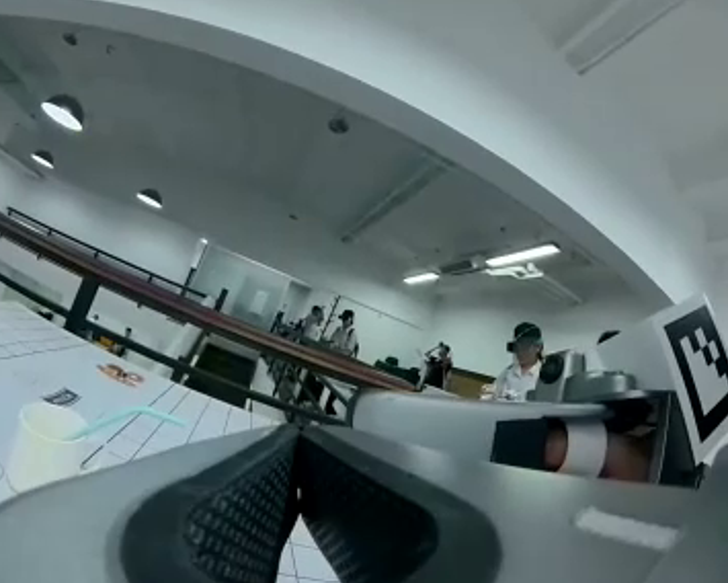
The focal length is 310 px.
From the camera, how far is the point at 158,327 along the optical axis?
196.16 inches

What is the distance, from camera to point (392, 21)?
1.358 metres

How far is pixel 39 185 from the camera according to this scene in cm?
344.9

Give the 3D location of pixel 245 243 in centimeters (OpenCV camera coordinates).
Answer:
(-186.7, -77.0, 460.9)

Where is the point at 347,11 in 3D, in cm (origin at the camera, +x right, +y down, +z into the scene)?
(-1.1, -143.7, 126.8)

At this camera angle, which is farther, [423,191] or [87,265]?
[423,191]

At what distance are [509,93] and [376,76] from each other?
0.856 m

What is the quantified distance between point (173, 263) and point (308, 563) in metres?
5.125

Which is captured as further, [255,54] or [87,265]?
[255,54]

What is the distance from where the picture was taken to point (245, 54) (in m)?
1.148

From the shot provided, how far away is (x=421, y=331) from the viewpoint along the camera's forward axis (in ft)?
18.505

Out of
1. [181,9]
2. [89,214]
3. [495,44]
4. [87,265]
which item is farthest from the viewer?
[89,214]

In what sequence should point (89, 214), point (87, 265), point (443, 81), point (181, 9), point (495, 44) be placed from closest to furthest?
point (87, 265) < point (181, 9) < point (443, 81) < point (495, 44) < point (89, 214)

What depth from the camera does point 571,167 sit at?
1663 mm

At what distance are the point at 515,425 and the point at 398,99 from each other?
1.472 metres

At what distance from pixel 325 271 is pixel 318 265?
5.64 inches

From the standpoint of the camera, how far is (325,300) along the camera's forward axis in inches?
197.04

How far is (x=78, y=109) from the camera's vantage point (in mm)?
1964

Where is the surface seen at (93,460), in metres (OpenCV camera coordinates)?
(-0.363, 0.250, 0.300)

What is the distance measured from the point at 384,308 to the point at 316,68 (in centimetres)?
441.0

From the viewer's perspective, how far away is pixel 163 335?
498.1 cm

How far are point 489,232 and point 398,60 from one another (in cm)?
359.0

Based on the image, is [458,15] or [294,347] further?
[458,15]
